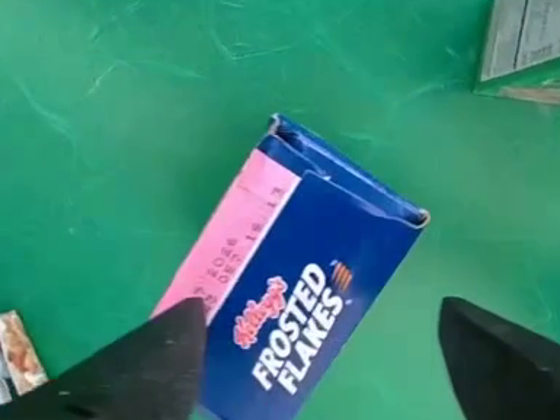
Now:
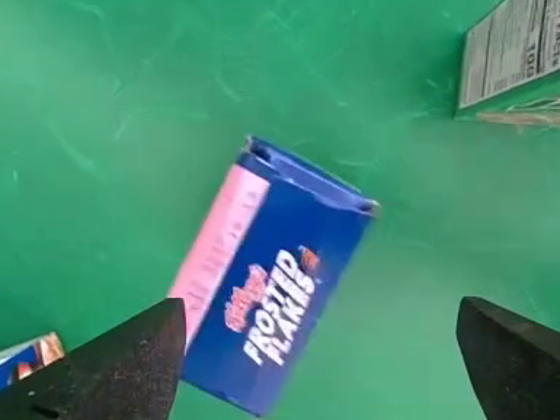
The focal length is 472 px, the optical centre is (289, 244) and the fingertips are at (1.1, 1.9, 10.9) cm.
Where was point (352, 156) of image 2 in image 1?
[360, 130]
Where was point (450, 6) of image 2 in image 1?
out of view
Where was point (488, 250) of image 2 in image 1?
[496, 242]
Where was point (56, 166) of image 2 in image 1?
[20, 122]
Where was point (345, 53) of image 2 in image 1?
[357, 11]
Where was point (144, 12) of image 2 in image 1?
out of view
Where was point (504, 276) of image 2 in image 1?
[508, 272]
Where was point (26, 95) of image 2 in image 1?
out of view
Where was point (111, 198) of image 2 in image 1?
[83, 164]
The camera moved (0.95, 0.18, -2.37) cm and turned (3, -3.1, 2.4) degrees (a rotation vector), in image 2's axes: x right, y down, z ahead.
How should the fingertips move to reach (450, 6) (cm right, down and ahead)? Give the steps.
In image 1: out of view, so can't triangulate
Depth by eye ~ 22.6 cm
Right of the camera = (x - centre x) * depth / focal length = (450 - 289) * 22.6 / 472 = 7.7 cm
Down from the camera = (y - centre y) * depth / focal length = (6 - 244) * 22.6 / 472 = -11.4 cm
Offset = (right, down, depth) - fingertips = (7.7, -11.4, 22.6) - (1.1, 1.9, 10.9) = (6.6, -13.3, 11.7) cm
Would closing now pinch that exact spot? no
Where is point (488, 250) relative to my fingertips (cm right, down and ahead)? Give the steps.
In image 1: (496, 242)
Lens distortion: small
With the camera's turn undone = (496, 242) rotated by (-3, 3.1, -2.4) degrees = (528, 258)
Shift in x = 528 - 488 = 40 px
Pixels from centre = 528 - 289 = 239 px
Depth = (focal length * move right - pixels from centre * move ahead) / shift = (472 * 0.95 - 239 * (-2.37)) / 40 = (448.4 - (-566.43)) / 40 = 1014.83 / 40 = 25.4 cm
Right of the camera = (x - centre x) * depth / focal length = (488 - 289) * 25.4 / 472 = 10.7 cm
Down from the camera = (y - centre y) * depth / focal length = (250 - 244) * 25.4 / 472 = 0.3 cm
Offset = (right, down, depth) - fingertips = (10.7, 0.3, 25.4) - (1.1, 1.9, 10.9) = (9.6, -1.6, 14.5) cm
Would closing now pinch that exact spot? no
